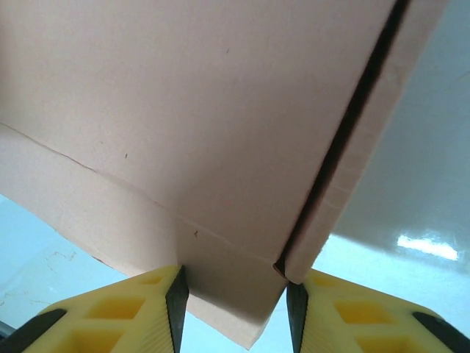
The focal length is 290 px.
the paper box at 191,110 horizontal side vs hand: Left
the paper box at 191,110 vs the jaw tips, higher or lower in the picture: Higher
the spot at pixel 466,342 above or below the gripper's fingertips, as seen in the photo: Below
